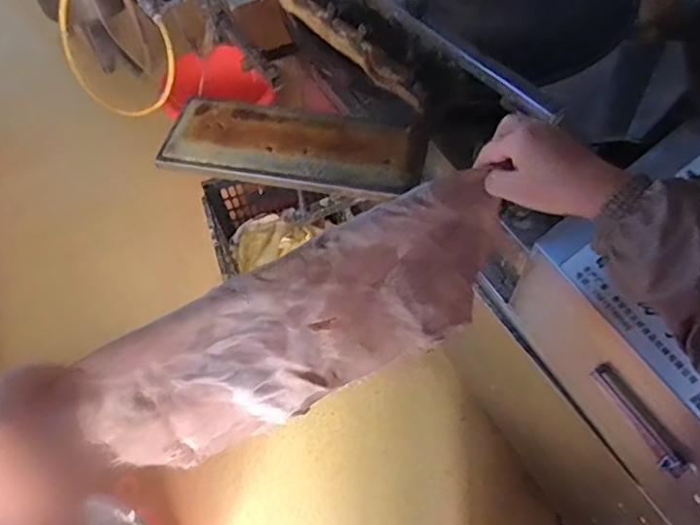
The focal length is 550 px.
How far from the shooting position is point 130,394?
447 mm

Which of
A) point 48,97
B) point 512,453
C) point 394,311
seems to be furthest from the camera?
point 48,97

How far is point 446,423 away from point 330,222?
0.631 metres

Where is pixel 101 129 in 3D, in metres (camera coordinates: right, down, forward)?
(-0.891, -0.477, 2.001)

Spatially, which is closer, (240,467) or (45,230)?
(240,467)

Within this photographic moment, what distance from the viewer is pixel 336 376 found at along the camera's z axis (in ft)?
2.043

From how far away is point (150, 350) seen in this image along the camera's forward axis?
421mm

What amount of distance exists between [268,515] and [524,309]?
824 mm

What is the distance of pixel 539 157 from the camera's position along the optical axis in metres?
0.440

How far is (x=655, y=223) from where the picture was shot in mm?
379

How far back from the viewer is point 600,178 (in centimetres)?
41.5

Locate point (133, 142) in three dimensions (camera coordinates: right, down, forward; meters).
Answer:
(-0.751, -0.418, 1.932)

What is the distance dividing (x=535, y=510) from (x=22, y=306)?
157.6 centimetres

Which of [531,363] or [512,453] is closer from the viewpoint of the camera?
[531,363]

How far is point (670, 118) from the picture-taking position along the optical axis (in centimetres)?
88.4

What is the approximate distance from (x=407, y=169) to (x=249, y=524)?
0.931m

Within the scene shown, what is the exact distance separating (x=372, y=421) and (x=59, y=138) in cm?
153.7

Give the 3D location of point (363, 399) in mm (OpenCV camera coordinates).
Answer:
(36, 355, 1432)

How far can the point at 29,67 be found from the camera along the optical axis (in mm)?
2276

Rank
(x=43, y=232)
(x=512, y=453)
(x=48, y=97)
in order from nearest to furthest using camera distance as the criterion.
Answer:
(x=512, y=453), (x=43, y=232), (x=48, y=97)

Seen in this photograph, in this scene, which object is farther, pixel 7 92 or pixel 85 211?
pixel 7 92

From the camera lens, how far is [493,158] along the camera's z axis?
479 millimetres

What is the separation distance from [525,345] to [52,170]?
174.3 centimetres
